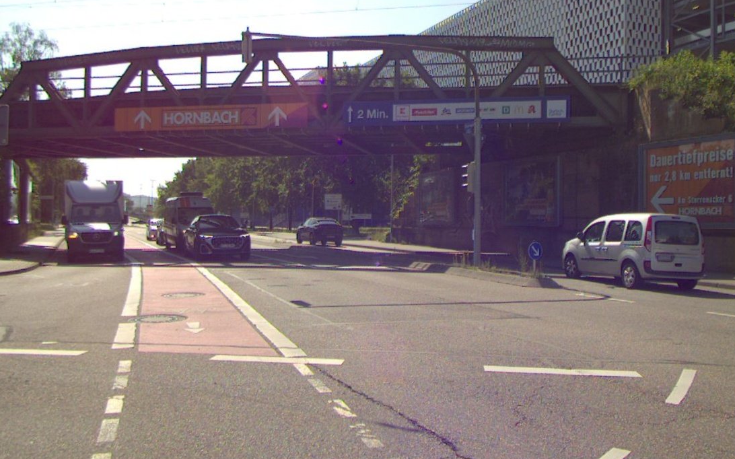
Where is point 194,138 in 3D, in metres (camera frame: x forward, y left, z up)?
(34.43, 9.10, 4.61)

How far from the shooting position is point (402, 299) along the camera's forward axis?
12.3 metres

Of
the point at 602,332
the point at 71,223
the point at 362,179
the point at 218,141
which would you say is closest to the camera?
the point at 602,332

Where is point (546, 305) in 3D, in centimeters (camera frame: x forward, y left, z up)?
(1181, -316, -127)

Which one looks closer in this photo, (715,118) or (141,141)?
(715,118)

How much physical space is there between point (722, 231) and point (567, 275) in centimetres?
619

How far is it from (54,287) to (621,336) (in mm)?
11062

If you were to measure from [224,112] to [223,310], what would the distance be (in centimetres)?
1902

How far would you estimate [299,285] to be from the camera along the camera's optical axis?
47.7 feet

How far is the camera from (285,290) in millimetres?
13608

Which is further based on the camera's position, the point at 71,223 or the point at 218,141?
the point at 218,141

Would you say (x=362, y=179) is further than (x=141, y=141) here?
Yes

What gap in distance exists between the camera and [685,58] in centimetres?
2342

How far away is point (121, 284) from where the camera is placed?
14.4m

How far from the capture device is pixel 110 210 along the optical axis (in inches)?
1033

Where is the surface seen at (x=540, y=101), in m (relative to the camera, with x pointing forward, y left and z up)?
(25.62, -6.69, 4.78)

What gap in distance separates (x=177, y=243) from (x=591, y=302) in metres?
22.8

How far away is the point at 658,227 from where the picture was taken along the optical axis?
50.4 ft

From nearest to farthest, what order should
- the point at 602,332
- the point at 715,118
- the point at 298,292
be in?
the point at 602,332, the point at 298,292, the point at 715,118

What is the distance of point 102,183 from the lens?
84.4 ft

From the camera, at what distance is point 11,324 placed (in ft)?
30.5

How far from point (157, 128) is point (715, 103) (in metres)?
22.1

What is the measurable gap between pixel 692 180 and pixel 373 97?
40.0 feet
